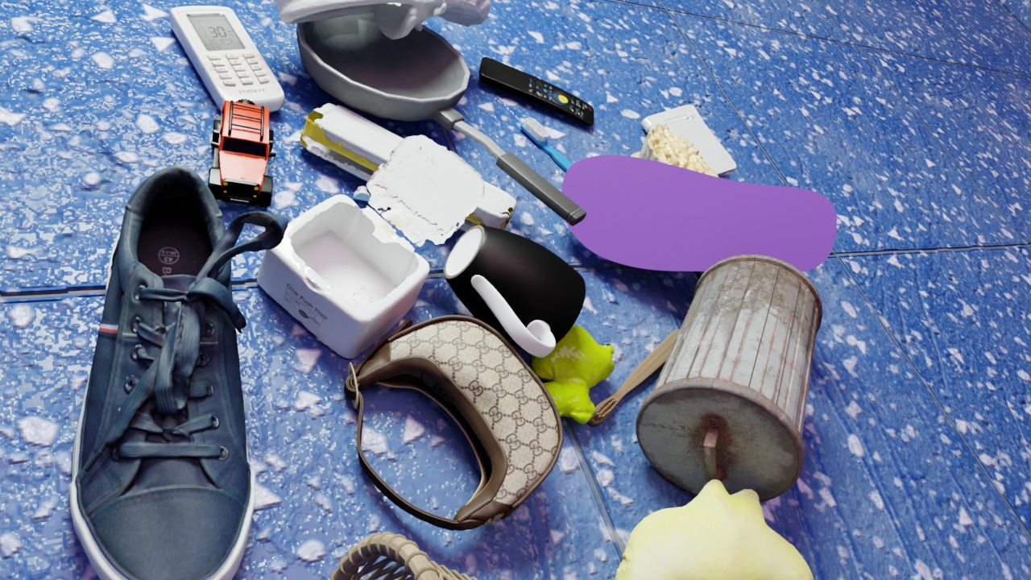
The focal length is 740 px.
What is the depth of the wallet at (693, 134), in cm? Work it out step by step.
Edge pixels: (649, 115), (736, 168)
True size across the line of sight ~ 12.9 cm
Size in pixels = sqrt((736 - 649)**2 + (168 - 115)**2) = 102 px
Depth = focal length * true size / size in pixels = 740 * 12.9 / 102 = 93.6 cm
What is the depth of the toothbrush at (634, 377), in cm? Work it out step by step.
Edge pixels: (588, 423), (679, 334)
True size across the line of sight ~ 11.7 cm
Size in pixels = sqrt((679 - 588)**2 + (423 - 334)**2) = 127 px
Depth = focal length * true size / size in pixels = 740 * 11.7 / 127 = 68.2 cm
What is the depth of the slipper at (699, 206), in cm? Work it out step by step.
Edge pixels: (562, 191), (834, 243)
True size across the line of sight ~ 28.5 cm
Size in pixels = sqrt((834 - 562)**2 + (243 - 191)**2) = 277 px
Depth = focal length * true size / size in pixels = 740 * 28.5 / 277 = 76.1 cm
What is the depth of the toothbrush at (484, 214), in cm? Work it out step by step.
Edge pixels: (355, 200), (513, 197)
True size across the line of sight ~ 14.9 cm
Size in pixels = sqrt((513 - 355)**2 + (200 - 197)**2) = 158 px
Depth = focal length * true size / size in pixels = 740 * 14.9 / 158 = 69.8 cm
